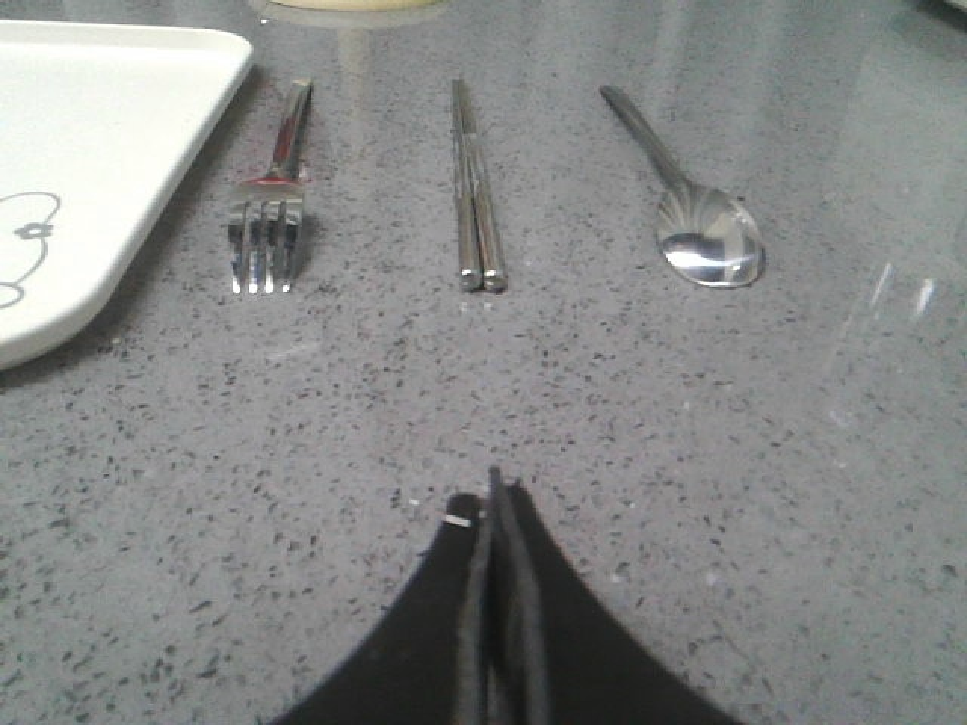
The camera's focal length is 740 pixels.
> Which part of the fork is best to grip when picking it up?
The handle, not the tines
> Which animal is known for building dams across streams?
The beaver
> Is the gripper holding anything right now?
No, the dark gripper at the bottom doesn't appear to be holding anything.
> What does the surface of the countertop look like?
It is grey and covered in small dark and light speckles.
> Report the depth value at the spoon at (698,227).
27.2 centimetres
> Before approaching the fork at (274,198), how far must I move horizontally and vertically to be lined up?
7.2 centimetres to the left, 2.9 centimetres up
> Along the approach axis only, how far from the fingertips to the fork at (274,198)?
15.1 centimetres
